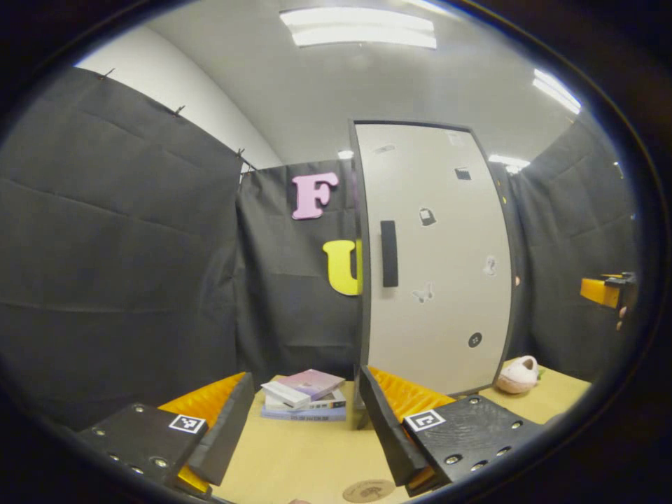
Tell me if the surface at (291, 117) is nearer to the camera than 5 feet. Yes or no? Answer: No.
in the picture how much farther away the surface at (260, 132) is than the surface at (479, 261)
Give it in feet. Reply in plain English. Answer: The gap is 7 feet.
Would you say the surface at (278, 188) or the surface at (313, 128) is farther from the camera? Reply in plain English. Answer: The surface at (313, 128) lies farther out.
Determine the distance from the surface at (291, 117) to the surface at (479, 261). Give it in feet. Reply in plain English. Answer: Best guess: 10 feet.
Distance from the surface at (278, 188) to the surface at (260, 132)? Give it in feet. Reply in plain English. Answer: They're about 7 feet apart.
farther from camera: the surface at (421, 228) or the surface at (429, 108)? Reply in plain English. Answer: The surface at (429, 108) is the farther one.
